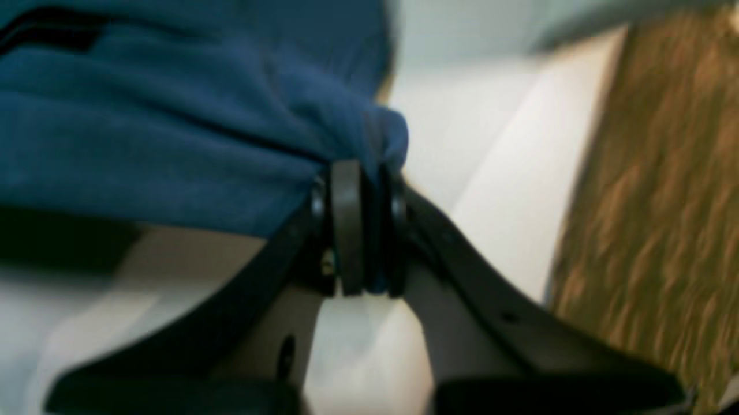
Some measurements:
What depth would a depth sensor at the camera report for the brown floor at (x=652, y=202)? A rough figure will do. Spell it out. three hundred seventy-six millimetres
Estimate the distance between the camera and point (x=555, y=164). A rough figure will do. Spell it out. three hundred three millimetres
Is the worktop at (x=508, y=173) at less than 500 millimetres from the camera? yes
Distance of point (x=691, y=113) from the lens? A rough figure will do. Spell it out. four hundred millimetres
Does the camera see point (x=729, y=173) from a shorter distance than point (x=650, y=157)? no
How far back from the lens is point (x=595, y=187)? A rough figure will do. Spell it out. three hundred thirty millimetres
